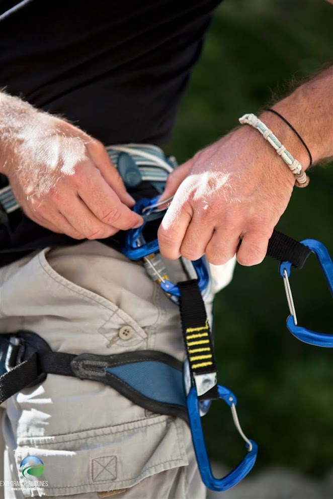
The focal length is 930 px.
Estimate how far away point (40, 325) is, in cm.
84.8
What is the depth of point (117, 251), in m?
0.860
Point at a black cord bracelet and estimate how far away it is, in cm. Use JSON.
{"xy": [293, 130], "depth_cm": 78.6}
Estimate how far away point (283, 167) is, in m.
0.777
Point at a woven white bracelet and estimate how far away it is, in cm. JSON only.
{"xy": [277, 148], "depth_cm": 77.2}
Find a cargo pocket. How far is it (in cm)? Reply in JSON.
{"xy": [103, 457], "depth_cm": 80.1}
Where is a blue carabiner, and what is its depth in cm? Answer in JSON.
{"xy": [202, 446], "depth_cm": 81.4}
